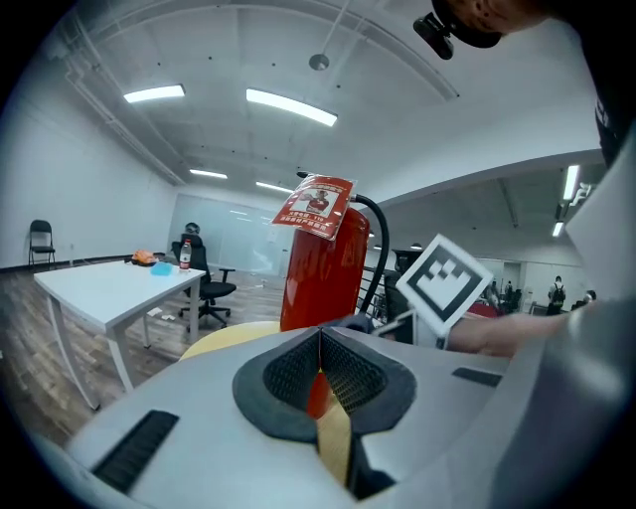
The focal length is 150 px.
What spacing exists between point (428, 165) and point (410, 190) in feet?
1.445

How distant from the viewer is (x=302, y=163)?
4202 millimetres

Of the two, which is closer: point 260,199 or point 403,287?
point 403,287

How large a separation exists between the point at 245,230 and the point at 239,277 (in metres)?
1.905

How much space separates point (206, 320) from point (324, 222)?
217.5cm

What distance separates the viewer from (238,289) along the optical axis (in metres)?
3.007

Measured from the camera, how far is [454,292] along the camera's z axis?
10.1 centimetres

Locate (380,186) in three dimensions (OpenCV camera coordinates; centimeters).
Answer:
(113.4, -128.3, 256.2)

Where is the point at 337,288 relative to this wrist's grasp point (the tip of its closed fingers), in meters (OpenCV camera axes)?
(0.019, -0.002, 0.114)

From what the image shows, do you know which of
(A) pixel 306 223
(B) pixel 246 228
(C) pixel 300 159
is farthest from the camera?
(B) pixel 246 228

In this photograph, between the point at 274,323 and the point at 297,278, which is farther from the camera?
the point at 274,323

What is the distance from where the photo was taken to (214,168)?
4372 millimetres

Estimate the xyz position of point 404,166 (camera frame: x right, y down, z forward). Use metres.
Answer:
(1.381, -1.431, 2.035)

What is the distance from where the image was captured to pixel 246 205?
16.540 ft

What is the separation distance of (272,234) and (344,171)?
10.643ft

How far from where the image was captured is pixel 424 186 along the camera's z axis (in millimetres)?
1690

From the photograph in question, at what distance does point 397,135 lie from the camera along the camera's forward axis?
212.5 cm

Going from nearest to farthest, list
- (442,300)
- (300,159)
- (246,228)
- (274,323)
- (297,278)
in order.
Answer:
(442,300) → (297,278) → (274,323) → (300,159) → (246,228)

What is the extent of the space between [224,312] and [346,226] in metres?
2.363

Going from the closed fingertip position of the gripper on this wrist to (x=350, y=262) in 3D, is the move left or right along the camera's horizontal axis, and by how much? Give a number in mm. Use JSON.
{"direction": "right", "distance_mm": 39}

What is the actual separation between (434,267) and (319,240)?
0.489 ft

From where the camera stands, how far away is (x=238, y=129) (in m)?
2.817

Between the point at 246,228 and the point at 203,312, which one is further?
the point at 246,228

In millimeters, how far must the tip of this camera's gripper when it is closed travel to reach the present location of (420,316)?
86

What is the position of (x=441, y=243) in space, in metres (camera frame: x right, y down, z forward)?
(0.119, -0.011, 0.123)

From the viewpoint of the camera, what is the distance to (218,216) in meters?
4.688

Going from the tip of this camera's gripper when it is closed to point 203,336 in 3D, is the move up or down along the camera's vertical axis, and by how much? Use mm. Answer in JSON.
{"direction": "down", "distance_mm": 818}
